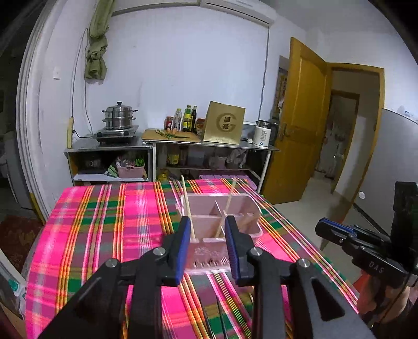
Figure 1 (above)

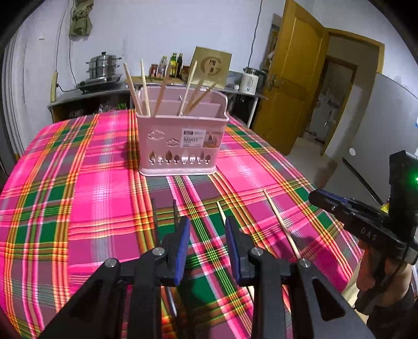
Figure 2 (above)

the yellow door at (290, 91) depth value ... 135 cm
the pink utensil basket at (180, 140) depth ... 25 cm
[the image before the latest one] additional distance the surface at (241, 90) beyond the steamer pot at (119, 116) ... 45 cm
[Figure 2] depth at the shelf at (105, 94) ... 81 cm
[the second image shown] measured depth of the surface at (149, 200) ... 23 cm
